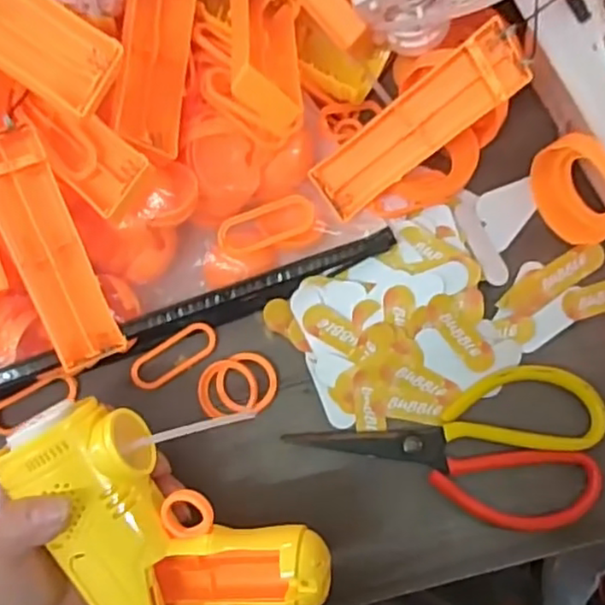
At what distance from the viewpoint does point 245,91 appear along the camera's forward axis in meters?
0.308

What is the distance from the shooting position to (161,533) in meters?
0.285

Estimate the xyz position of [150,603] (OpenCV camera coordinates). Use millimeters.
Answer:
(-71, 140, 275)

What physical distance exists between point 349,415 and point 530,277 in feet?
0.432

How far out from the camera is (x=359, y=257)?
37.8 centimetres

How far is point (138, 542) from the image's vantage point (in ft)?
0.914

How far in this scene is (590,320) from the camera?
0.396 metres

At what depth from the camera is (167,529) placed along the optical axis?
0.287m

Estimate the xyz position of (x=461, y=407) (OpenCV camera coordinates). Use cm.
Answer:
(8.9, 6.3, 37.1)

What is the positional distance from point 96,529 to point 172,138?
0.198 meters

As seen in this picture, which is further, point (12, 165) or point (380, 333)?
point (380, 333)

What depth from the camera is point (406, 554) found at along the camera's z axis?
0.354 m

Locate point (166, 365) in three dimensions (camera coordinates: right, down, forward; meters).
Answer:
(-0.081, 0.040, 0.376)

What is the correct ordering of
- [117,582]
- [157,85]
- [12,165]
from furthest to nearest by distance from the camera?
[157,85] → [12,165] → [117,582]

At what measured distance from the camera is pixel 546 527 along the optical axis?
1.186ft

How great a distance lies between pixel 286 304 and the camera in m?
0.384

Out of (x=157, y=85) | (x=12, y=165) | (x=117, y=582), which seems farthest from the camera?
(x=157, y=85)

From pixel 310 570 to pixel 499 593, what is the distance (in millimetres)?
265

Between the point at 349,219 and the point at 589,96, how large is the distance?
0.404 ft

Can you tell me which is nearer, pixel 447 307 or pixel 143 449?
pixel 143 449

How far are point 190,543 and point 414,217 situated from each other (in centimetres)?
22.1

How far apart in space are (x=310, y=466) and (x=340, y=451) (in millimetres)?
19
